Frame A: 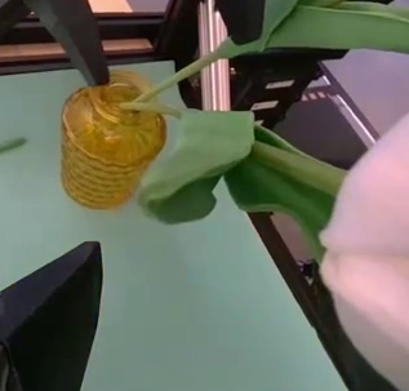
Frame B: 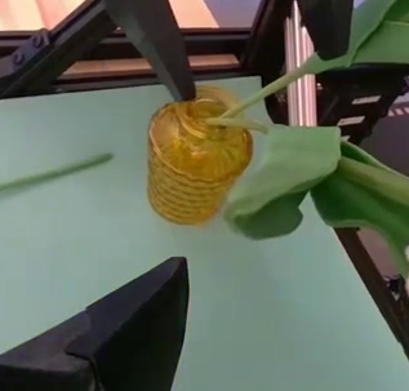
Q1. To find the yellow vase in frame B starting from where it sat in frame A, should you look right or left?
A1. right

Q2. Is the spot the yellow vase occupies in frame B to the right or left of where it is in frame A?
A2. right

